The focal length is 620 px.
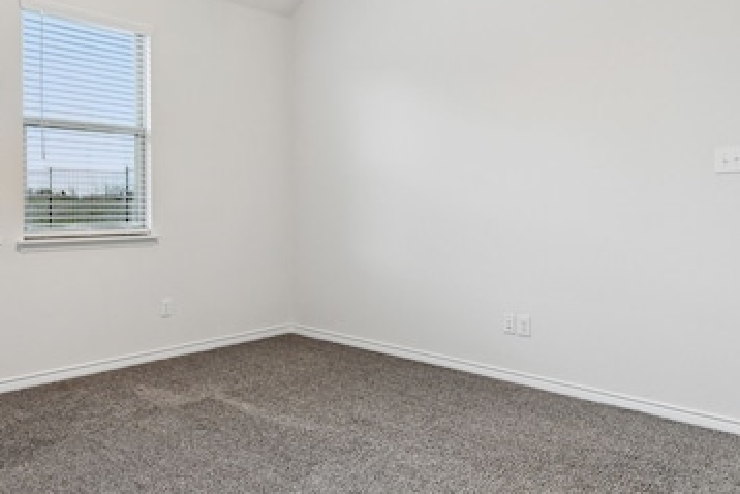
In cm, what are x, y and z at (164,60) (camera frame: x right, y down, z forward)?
(-144, -130, 409)

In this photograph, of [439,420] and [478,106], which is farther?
[478,106]

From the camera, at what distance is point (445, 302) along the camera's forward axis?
14.0 feet

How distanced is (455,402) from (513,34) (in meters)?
2.19

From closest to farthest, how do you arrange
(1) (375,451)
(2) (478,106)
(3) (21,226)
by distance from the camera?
(1) (375,451)
(3) (21,226)
(2) (478,106)

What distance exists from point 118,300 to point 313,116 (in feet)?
6.84

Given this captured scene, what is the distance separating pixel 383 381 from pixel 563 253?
1303mm

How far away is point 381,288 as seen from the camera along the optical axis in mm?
4579

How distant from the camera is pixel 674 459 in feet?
9.48

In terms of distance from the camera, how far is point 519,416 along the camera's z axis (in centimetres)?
336

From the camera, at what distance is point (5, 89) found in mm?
3263

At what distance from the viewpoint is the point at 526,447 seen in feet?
9.71

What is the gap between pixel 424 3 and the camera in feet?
13.7

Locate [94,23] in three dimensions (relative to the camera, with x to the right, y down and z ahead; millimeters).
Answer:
(-1770, -1433, 3684)

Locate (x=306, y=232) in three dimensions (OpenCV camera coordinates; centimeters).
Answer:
(-53, -12, 502)

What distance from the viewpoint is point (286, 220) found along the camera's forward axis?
5.05m

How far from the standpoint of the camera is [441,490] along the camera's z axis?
8.13ft

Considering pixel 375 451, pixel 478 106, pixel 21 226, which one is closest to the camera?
pixel 375 451

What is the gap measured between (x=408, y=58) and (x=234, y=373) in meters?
2.43

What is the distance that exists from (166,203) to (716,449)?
3.38 meters

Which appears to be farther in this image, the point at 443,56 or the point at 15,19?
the point at 443,56

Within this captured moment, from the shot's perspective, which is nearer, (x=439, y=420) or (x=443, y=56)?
(x=439, y=420)

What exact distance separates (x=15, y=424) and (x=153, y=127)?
2.09 m
